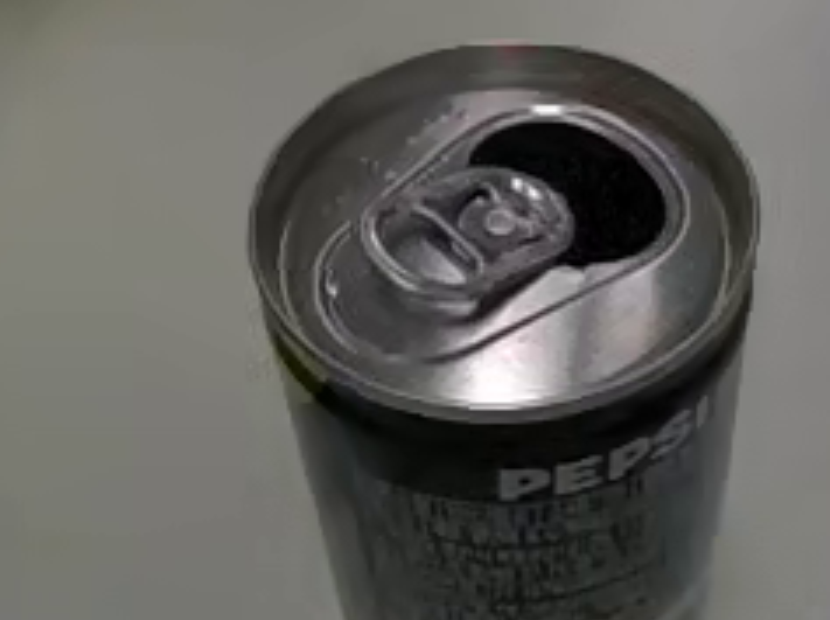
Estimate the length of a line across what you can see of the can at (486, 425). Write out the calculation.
True size ≈ 4.8 cm
Edge pixels: (293, 406), (729, 450)
Apparent size = √((729 − 293)² + (450 − 406)²) = 438 px
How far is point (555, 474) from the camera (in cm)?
13.4
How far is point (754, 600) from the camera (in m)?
0.223
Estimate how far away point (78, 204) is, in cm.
29.6
